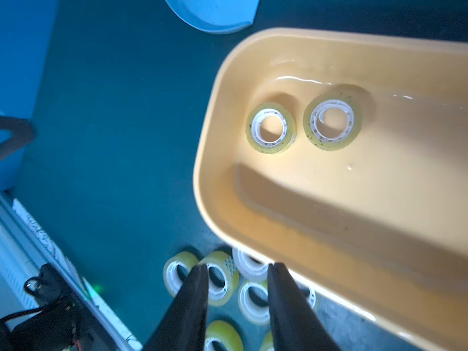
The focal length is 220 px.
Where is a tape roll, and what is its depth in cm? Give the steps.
Location: (268, 110)
Endpoints: (245, 127), (295, 127)
Size in pixels = 295 - 245 = 50 px
True size ≈ 4.4 cm
Depth = focal length · true size / size in pixels = 220 · 4.4 / 50 = 19.4 cm
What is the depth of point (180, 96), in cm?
26.9
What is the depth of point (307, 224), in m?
0.207
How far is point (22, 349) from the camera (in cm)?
28.4
